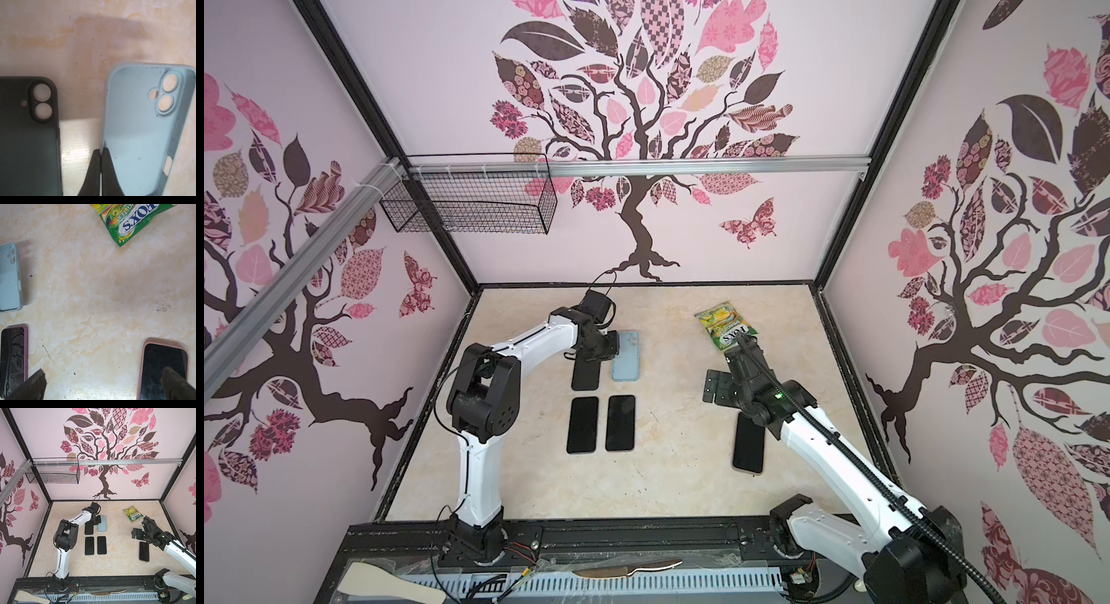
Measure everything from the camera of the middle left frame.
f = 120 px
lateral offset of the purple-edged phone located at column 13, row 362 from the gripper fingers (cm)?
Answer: Around 20.5 cm to the left.
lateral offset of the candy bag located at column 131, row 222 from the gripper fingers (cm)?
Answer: Around 6.3 cm to the right.
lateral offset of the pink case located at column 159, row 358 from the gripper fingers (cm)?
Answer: Around 10.0 cm to the right.
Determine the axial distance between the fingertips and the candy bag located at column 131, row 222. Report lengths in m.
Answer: 0.235 m.
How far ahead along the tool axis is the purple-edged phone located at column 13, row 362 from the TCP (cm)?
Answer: 13.5 cm forward.
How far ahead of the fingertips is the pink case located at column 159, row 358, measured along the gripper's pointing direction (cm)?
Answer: The pink case located at column 159, row 358: 8.6 cm.
